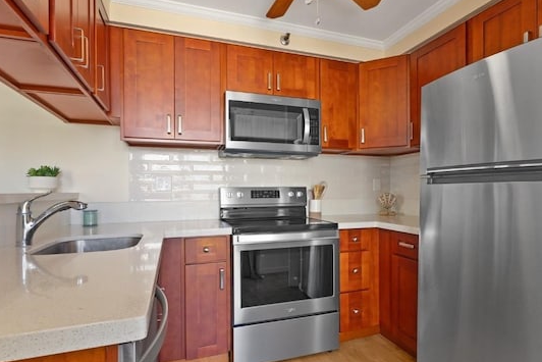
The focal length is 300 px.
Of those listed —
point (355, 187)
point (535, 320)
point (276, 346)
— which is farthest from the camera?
point (355, 187)

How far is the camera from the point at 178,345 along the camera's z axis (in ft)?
6.09

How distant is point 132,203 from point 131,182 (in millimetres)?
158

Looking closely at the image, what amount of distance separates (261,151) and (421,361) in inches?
63.9

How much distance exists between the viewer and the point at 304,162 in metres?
2.70

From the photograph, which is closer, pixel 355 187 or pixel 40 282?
pixel 40 282

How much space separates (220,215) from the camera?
243 cm

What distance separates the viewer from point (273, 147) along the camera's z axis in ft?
7.36

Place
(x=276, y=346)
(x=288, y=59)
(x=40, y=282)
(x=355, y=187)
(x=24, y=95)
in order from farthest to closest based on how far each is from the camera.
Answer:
(x=355, y=187)
(x=288, y=59)
(x=276, y=346)
(x=24, y=95)
(x=40, y=282)

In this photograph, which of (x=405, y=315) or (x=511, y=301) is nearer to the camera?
(x=511, y=301)

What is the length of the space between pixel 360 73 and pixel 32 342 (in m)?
2.60

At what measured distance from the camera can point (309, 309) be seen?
6.65 feet

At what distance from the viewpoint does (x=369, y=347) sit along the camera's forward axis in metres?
2.13

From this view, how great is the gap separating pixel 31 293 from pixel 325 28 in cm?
239

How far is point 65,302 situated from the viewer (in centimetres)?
64

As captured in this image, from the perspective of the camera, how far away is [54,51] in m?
1.11

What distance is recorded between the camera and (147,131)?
6.78ft

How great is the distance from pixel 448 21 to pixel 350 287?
1943 millimetres

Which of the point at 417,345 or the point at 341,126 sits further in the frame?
the point at 341,126

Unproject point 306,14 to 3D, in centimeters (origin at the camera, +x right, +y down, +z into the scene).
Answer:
(25, -117, 218)

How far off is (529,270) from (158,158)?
7.45 ft

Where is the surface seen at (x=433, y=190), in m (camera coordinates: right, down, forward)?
(0.85, 0.05, 1.56)

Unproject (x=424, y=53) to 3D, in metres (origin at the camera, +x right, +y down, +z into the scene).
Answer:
(1.13, -0.94, 2.23)
